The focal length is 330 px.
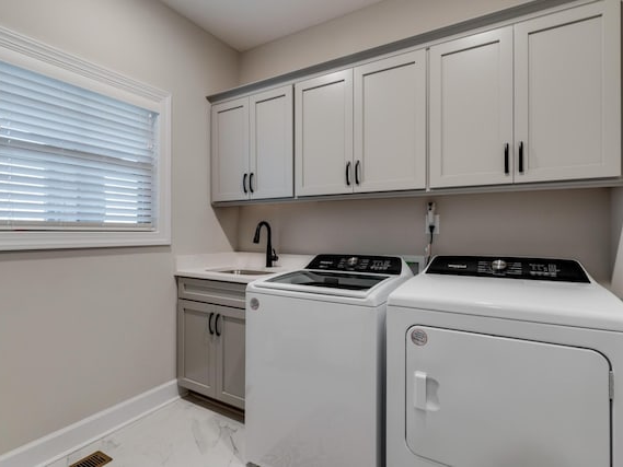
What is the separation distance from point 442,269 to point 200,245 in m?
1.76

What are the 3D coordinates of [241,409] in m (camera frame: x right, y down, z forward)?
(-0.46, 1.15, 2.17)

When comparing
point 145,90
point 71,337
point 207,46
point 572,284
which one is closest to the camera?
point 572,284

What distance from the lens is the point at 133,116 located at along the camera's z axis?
215 centimetres

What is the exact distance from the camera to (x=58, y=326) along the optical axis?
5.82ft

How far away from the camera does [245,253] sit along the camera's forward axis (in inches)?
112

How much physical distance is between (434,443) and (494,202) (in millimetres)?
1344

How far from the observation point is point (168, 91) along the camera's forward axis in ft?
7.58

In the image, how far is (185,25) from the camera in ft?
7.99

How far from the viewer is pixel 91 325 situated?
75.3 inches

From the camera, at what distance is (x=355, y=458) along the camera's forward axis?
1.36 m

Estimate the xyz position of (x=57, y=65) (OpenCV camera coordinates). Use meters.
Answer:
(-1.34, -0.89, 1.75)

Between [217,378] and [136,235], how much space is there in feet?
3.46

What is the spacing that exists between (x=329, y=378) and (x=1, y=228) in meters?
1.67

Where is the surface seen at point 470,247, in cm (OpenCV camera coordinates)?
(95, 9, 200)

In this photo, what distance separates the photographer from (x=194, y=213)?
99.8 inches

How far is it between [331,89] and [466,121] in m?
0.84

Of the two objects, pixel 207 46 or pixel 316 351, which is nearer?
pixel 316 351

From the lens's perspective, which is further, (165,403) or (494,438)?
(165,403)

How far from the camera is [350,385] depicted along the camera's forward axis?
137 centimetres

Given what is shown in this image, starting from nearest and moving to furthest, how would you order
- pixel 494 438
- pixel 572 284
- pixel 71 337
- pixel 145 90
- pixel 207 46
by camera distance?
pixel 494 438
pixel 572 284
pixel 71 337
pixel 145 90
pixel 207 46

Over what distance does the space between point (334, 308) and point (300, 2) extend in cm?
209
